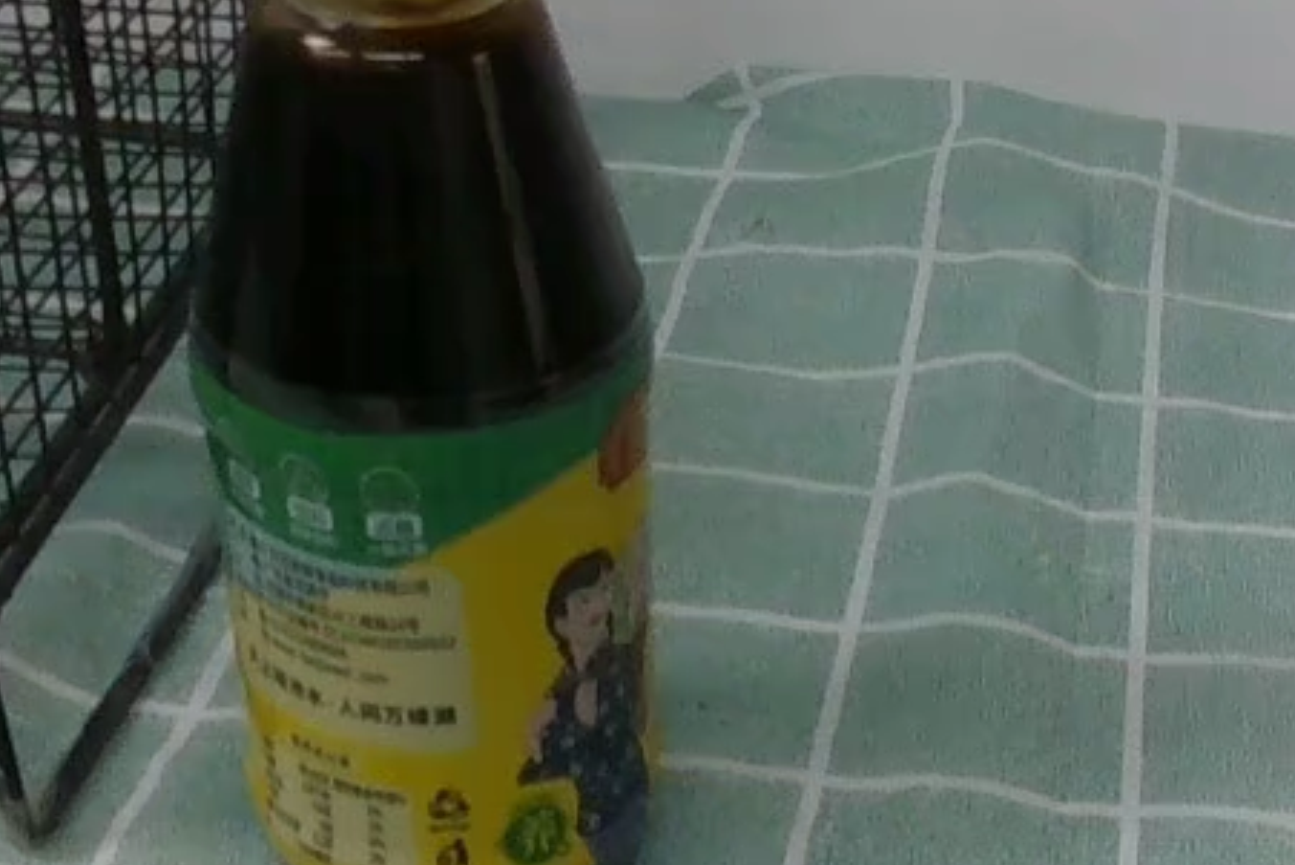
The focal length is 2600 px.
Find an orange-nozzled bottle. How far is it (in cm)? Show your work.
Location: (432, 329)
Edges: (206, 254), (634, 247)
Span in the image = √((634 − 206)² + (254 − 247)²) = 428 px
Actual span ≈ 5.1 cm
Depth = focal length × actual span / span in the image = 2600 × 5.1 / 428 = 31.0 cm
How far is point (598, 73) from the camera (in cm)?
58.4
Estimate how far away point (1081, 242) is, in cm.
52.9
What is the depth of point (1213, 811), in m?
0.393
